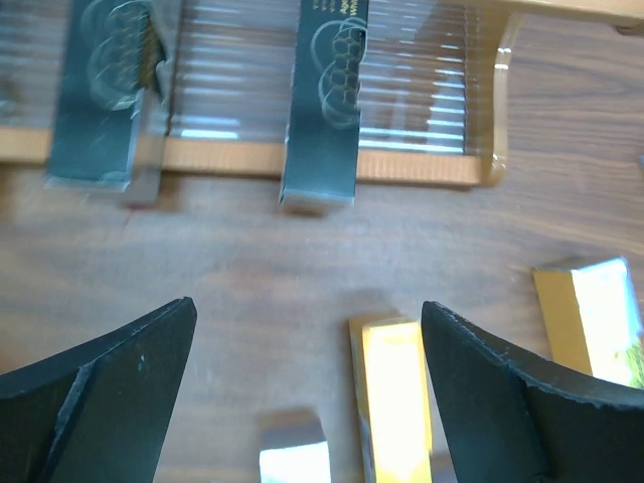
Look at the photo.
Prompt: Relative to my fingertips, how far to the side is the gold carton seen at <389, 367>? Answer in a sentence.
Response: The side-to-side move that centers the gripper on the gold carton seen at <389, 367> is 4.6 cm to the right.

Prompt: Report the distance the gold carton seen at <389, 367> lies ahead of the fingertips along the gripper's heading. Answer in a sentence.
Response: The forward distance from the fingertips along the approach axis to the gold carton seen at <389, 367> is 2.4 cm.

